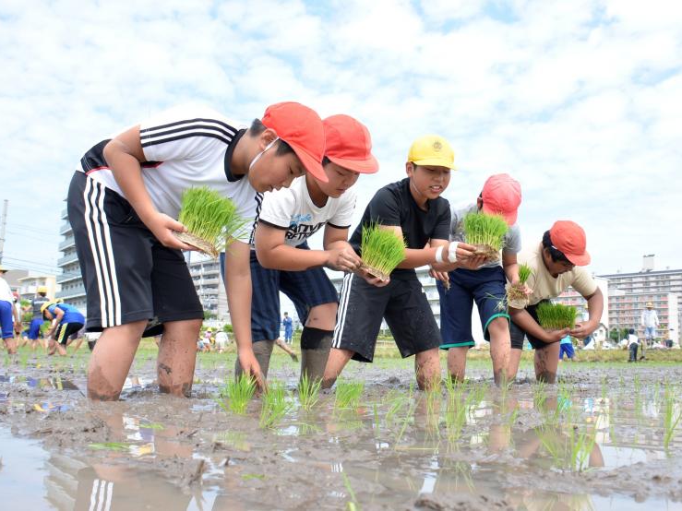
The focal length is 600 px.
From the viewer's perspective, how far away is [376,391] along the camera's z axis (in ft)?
13.6

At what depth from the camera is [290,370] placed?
7842 millimetres

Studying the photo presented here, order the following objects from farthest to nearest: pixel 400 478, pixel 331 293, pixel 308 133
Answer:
pixel 331 293, pixel 308 133, pixel 400 478

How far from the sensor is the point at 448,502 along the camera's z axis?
1.27m

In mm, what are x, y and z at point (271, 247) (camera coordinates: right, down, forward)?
(-391, -45, 3380)

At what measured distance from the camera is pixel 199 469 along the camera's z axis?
140cm

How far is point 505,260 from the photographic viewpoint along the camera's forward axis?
16.4 ft

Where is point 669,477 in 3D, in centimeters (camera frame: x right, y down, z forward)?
(85, 58, 156)

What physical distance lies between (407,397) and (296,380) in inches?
93.9

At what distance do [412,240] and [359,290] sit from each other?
21.0 inches

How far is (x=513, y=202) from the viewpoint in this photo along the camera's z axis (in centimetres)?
461

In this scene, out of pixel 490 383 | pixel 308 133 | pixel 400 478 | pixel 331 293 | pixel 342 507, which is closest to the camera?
pixel 342 507

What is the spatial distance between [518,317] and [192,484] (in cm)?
446

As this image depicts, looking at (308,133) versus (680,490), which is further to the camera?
(308,133)

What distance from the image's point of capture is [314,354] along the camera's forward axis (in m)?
3.99

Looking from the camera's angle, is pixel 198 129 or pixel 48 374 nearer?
pixel 198 129

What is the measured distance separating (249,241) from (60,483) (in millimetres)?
2109

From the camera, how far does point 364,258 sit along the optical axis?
375 centimetres

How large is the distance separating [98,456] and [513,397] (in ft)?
9.55

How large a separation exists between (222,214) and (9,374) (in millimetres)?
3545

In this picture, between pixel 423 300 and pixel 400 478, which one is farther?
pixel 423 300

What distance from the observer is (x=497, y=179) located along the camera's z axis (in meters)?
4.74

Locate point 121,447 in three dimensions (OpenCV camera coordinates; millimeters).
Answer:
(-634, 555, 1723)
